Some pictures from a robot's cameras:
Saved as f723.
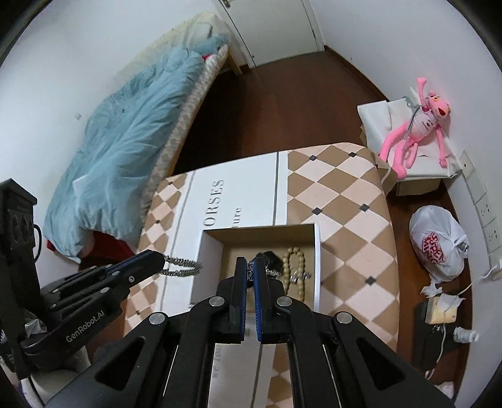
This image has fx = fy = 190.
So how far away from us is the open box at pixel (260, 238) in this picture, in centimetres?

approximately 30.1 cm

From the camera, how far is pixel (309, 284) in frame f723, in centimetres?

approximately 26.3 cm

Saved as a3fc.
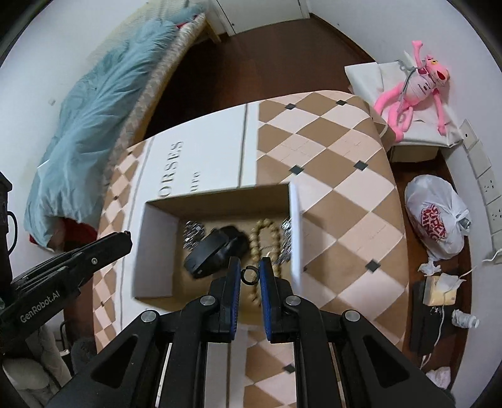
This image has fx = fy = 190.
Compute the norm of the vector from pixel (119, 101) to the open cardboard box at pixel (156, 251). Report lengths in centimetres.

approximately 55.2 cm

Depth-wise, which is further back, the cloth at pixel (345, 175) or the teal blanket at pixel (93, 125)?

the teal blanket

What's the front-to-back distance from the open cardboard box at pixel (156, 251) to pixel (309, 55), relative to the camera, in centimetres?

approximately 73.0 cm

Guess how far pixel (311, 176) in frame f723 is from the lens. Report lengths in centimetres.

approximately 34.7 cm

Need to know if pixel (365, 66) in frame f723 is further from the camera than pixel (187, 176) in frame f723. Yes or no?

yes

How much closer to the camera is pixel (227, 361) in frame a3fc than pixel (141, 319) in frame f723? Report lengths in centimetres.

16.2 cm

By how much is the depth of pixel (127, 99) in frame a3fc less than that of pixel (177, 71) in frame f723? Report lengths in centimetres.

38.3 cm

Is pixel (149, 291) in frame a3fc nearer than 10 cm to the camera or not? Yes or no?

no

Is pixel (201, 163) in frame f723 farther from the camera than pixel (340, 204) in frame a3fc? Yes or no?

yes

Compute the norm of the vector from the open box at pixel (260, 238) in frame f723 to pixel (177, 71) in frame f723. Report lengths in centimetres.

approximately 112.7 cm

